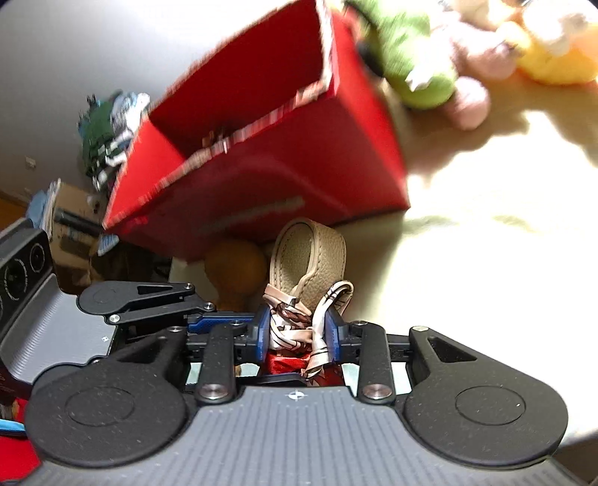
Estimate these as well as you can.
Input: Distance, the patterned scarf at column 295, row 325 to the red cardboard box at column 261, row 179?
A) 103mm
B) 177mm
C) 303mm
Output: A
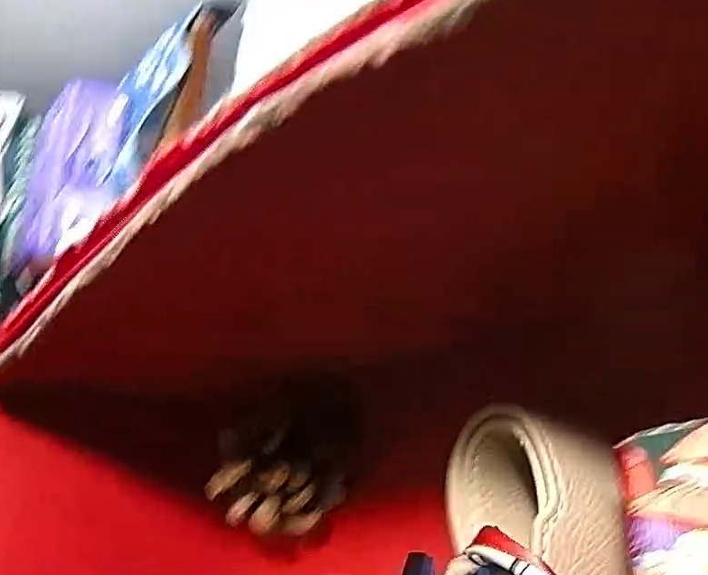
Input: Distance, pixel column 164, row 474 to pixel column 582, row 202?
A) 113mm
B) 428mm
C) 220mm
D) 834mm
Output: C
